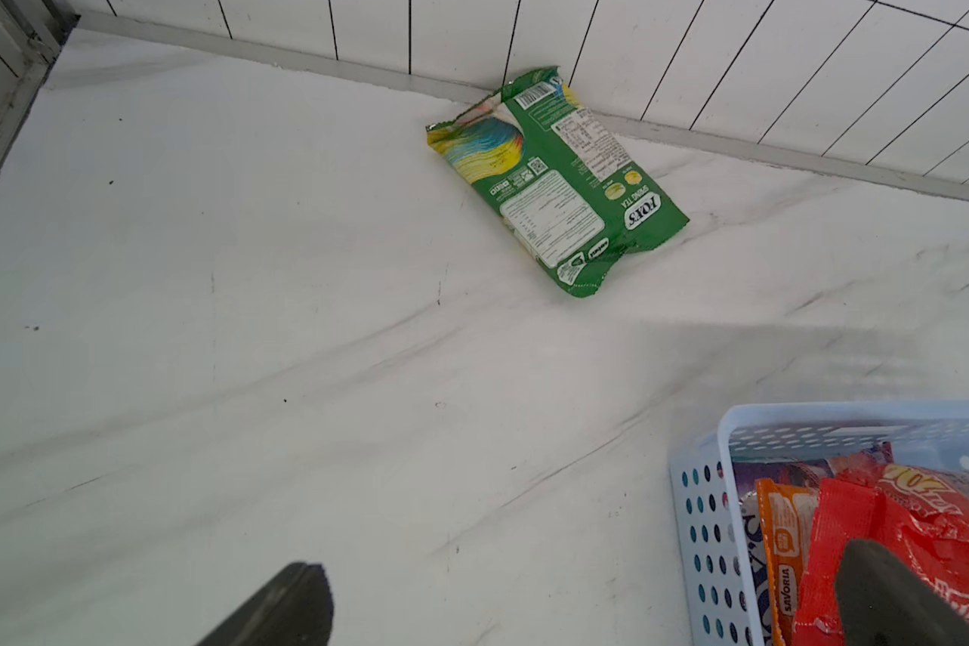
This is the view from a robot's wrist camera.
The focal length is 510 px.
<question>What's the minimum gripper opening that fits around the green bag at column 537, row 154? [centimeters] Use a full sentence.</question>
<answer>The width across the green bag at column 537, row 154 works out to 15.9 centimeters.</answer>
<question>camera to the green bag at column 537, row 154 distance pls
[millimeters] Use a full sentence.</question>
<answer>From the viewpoint of this photo, the green bag at column 537, row 154 is 389 millimeters away.</answer>
